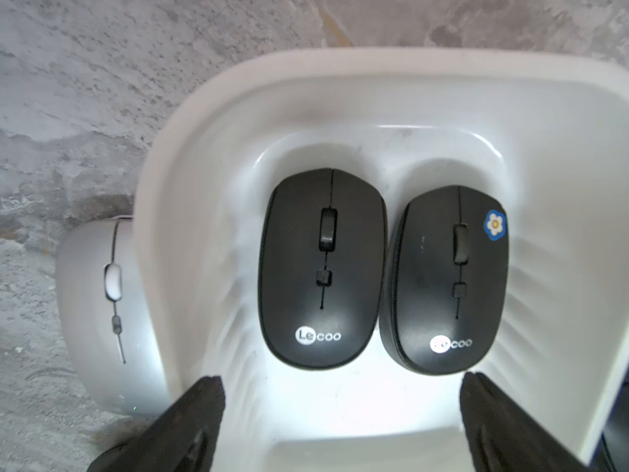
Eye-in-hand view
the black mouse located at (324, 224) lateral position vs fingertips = Left by 0.7 cm
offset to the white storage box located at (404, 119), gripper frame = Right by 2.9 cm, up by 6.8 cm and forward by 7.5 cm
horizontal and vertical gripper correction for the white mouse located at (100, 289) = Left by 10.7 cm and up by 0.6 cm
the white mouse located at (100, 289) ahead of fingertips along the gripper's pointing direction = 3.8 cm
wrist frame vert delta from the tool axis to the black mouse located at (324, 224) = Up by 3.1 cm
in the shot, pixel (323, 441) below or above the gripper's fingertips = Below
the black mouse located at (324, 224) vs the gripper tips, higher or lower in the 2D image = Higher
